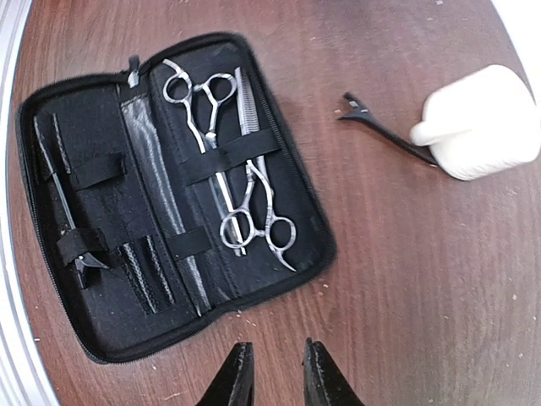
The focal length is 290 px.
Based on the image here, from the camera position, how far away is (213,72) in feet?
0.711

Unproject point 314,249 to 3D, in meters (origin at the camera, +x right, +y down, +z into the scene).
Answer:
(0.032, 0.037, 0.221)

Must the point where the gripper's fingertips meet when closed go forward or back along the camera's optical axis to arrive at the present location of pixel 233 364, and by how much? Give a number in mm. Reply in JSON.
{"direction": "back", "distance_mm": 17}

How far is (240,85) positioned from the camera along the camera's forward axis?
8.49 inches

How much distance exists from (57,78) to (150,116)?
4.72 inches

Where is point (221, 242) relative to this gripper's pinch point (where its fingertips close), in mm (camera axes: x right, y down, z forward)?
(-41, -24, 117)

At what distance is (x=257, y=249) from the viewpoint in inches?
8.35

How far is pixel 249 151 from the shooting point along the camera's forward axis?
0.692 ft

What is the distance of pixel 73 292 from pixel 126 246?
5.3 cm

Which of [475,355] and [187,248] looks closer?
[187,248]

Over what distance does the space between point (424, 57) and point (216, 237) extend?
0.292 meters

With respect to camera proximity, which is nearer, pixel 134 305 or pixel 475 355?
pixel 134 305

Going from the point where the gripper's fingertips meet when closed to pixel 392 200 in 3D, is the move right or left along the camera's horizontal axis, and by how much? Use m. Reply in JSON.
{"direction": "right", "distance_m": 0.105}

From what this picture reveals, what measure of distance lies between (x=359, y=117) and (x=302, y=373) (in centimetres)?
22.7

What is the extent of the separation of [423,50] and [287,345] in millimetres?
338

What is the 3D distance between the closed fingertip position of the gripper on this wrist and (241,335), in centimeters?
13.6

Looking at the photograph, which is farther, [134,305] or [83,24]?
[83,24]

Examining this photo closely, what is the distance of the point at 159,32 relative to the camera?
22.1cm

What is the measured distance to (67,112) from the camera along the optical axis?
17.9cm

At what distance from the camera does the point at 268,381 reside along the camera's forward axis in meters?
0.213

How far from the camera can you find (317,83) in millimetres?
241

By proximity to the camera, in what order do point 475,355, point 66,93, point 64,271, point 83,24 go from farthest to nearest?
point 475,355
point 83,24
point 66,93
point 64,271

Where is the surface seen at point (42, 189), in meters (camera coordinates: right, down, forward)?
(-0.168, -0.008, 0.160)

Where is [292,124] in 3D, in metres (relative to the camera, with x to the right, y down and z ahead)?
(0.015, -0.064, 0.234)

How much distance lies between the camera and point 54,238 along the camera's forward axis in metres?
0.160

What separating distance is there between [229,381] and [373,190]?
0.209m

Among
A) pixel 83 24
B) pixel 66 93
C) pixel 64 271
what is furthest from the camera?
pixel 83 24
